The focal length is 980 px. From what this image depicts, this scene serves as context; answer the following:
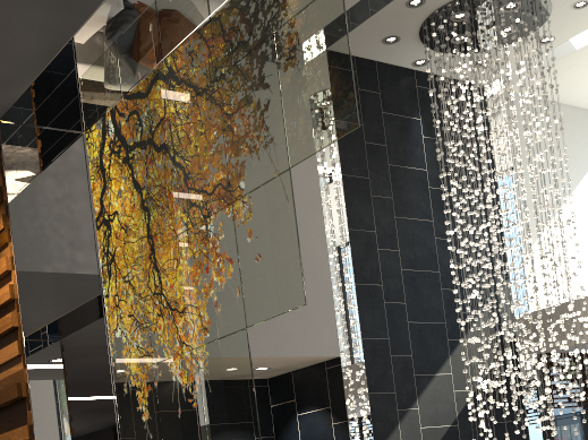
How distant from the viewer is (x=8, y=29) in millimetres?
2910

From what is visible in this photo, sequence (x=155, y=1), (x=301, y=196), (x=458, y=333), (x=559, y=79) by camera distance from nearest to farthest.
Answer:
(x=155, y=1) < (x=301, y=196) < (x=458, y=333) < (x=559, y=79)

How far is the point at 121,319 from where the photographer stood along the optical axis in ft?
17.7

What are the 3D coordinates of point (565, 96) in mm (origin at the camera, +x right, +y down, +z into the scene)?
(3313, -1445, 12634)

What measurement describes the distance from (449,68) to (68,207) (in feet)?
24.3

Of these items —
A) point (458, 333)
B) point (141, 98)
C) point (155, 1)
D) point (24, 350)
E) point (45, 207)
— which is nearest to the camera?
point (155, 1)

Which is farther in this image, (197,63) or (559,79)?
(559,79)

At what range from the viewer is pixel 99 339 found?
3.42 m

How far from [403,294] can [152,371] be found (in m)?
5.59

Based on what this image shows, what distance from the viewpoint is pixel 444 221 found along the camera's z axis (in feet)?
36.2

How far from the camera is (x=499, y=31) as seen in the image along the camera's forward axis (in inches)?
387

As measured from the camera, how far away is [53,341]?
10.9ft

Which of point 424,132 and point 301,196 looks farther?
point 424,132

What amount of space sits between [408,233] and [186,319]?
6.07m

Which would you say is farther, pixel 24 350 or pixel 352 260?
pixel 352 260

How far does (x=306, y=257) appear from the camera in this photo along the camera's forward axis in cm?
973

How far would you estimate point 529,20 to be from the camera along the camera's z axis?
33.2 ft

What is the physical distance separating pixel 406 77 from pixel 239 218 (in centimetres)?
708

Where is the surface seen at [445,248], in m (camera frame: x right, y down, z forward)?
(1.65, 0.31, 10.92)

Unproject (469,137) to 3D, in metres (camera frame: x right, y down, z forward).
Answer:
(1.80, -0.81, 10.54)

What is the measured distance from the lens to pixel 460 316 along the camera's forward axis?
10.8 meters

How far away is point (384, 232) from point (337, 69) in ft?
21.4

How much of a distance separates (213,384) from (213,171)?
0.97m
